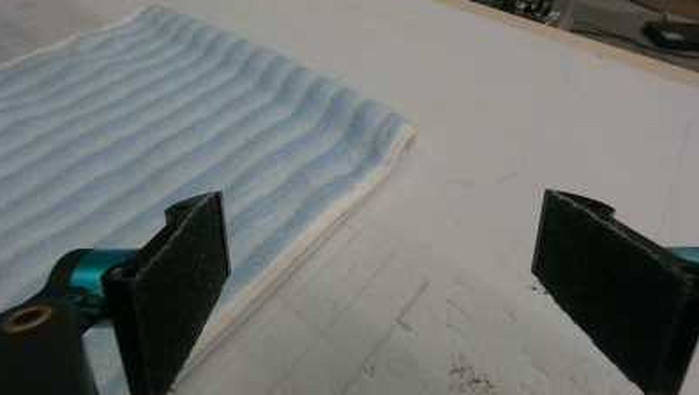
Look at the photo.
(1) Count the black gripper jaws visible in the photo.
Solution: There are two black gripper jaws visible.
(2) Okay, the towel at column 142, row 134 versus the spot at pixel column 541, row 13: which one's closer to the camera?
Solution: The towel at column 142, row 134.
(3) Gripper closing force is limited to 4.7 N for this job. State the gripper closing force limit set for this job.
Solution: The gripper closing force limit is 4.7 N.
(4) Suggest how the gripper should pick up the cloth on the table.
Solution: Pinch the cloth gently at its near corner or hemmed edge, then lift slowly so it doesn't slip or bunch up.
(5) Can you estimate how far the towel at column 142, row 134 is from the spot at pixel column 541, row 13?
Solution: 183.6 centimetres.
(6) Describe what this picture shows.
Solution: A blue and white striped towel lies on a white, marked-up work surface, seen between the two black jaws of a gripper, with some dark items and cables in the background beyond the table edge.
